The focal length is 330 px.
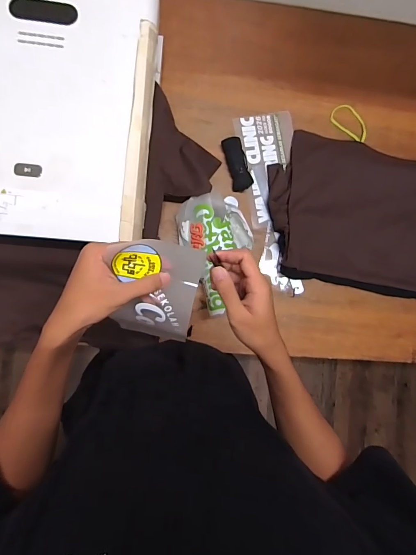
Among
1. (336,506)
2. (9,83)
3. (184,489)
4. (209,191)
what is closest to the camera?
(336,506)

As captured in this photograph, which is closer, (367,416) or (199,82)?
(199,82)

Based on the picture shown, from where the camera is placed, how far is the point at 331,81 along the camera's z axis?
0.859 m

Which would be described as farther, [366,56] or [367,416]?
[367,416]

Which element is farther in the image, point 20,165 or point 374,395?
point 374,395

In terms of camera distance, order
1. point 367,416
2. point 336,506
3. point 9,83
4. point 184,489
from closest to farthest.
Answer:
point 336,506, point 184,489, point 9,83, point 367,416

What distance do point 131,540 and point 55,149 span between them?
62.8cm

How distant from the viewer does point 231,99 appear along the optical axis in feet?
2.691

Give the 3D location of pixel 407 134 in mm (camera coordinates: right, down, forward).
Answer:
(532, -381, 869)

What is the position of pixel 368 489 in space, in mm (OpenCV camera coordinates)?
(177, 235, 360)

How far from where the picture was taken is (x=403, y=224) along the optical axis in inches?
33.75

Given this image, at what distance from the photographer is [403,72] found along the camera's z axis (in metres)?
0.880

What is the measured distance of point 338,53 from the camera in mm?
869

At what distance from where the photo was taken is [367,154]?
865 mm

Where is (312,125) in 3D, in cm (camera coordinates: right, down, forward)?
(26.9, -39.2, 84.0)

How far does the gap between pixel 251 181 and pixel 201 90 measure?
0.863 feet

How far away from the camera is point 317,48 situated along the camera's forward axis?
86.3 centimetres

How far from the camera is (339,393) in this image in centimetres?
165.5

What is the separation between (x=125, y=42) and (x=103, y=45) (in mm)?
42

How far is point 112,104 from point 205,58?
34.8cm

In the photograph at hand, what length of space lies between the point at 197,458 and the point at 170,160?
61.2 centimetres

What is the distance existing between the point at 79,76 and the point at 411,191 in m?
0.837

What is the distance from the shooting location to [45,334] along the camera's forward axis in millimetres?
339
